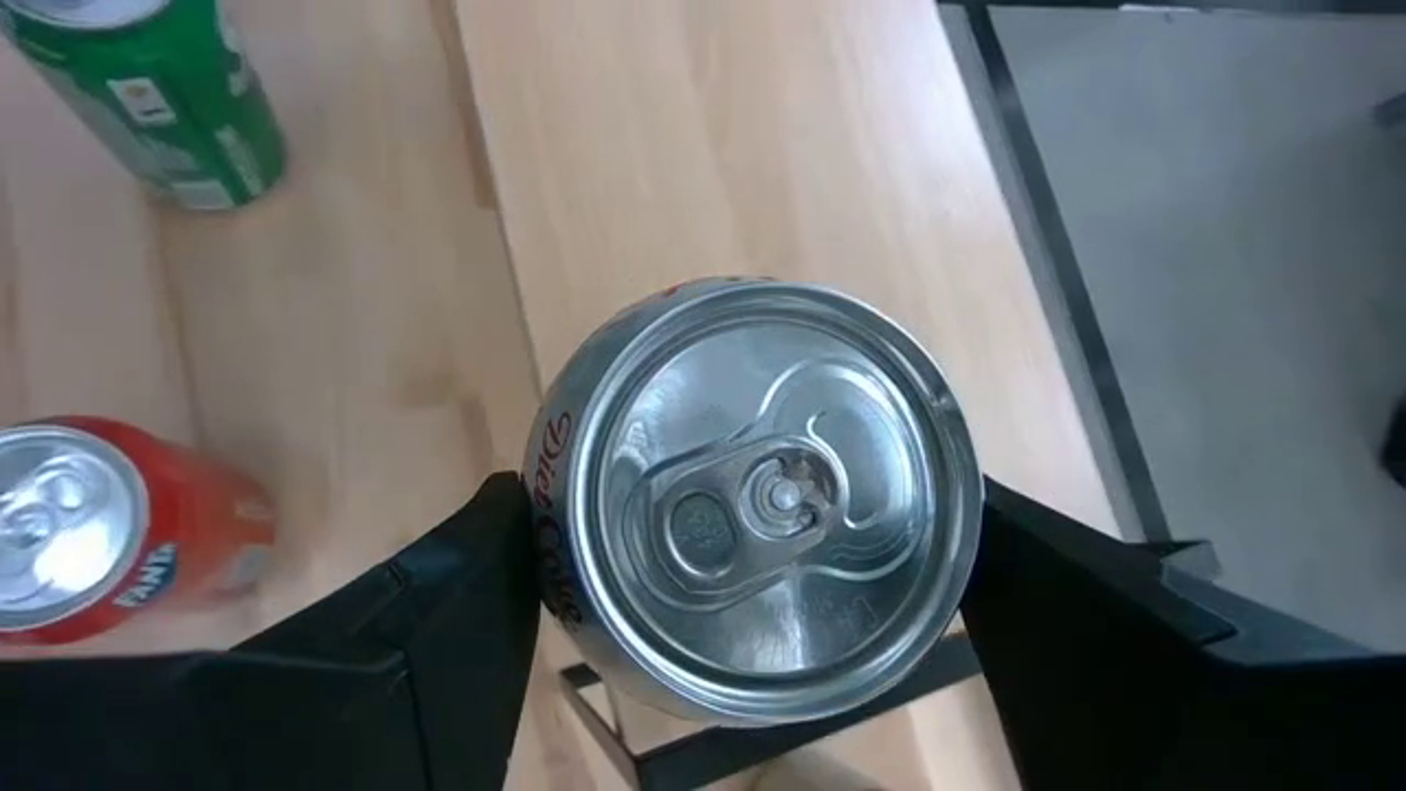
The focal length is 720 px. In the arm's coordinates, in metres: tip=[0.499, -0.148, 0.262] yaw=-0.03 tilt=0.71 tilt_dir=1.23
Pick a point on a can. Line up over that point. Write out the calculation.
Can: at (756, 524)
Going straight down, the gripper lands at: (769, 511)
Gap right in the image ~ -0.008 m
Gap up in the image ~ -0.004 m
Image right, in the arm's axes = (cos(yaw), sin(yaw)) = (cos(-0.03), sin(-0.03)) = (1.000, -0.030)
Image up, in the arm's axes = (-sin(yaw), cos(yaw)) = (0.030, 1.000)
Move = gap right * image right + gap up * image up = -0.008 * (1.000, -0.030) + (-0.004) * (0.030, 1.000) = (-0.008, -0.004) m
Target = tip + move = (0.499, -0.148) + (-0.008, -0.004) = (0.491, -0.152) m
Length of the move = sqrt((-0.008)**2 + (-0.004)**2) = 0.009 m
Lined up before the move (within 0.02 m)? 0.009 < 0.02, so yes
